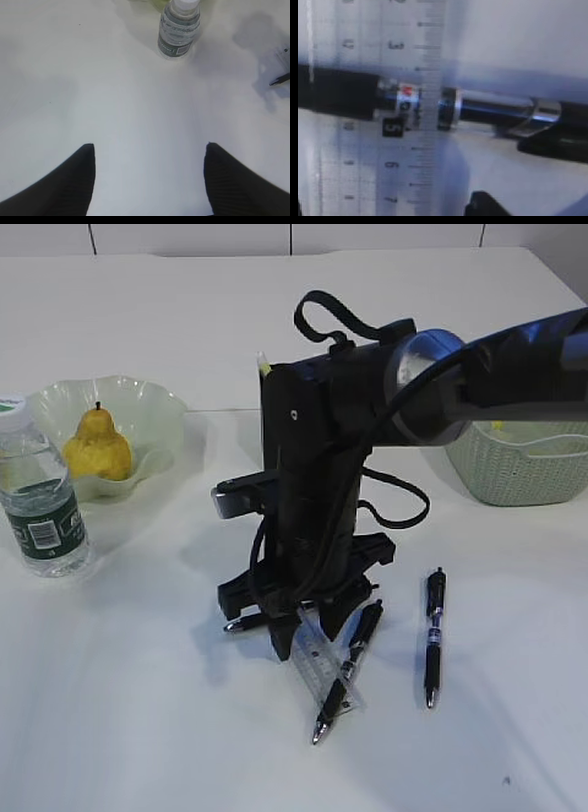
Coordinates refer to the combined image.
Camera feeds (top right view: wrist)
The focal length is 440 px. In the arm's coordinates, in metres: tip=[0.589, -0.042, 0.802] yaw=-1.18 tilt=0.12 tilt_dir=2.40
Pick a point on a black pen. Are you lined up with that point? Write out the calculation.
Black pen: at (366, 91)
Going straight down, the gripper lands at: (380, 204)
Offset right in the image ≈ -0.004 m
Offset up in the image ≈ 0.034 m
Image right, in the arm's axes = (cos(yaw), sin(yaw)) = (cos(-1.18), sin(-1.18)) = (0.381, -0.925)
Image up, in the arm's axes = (-sin(yaw), cos(yaw)) = (0.925, 0.381)
Move = offset right · image right + offset up · image up = -0.004 · (0.381, -0.925) + 0.034 · (0.925, 0.381) = (0.030, 0.017) m
New position = tip + move = (0.589, -0.042) + (0.030, 0.017) = (0.619, -0.025) m
Length of the move = √(0.030² + 0.017²) = 0.034 m
Lined up (within 0.02 m)? 0.034 ≥ 0.02, so no
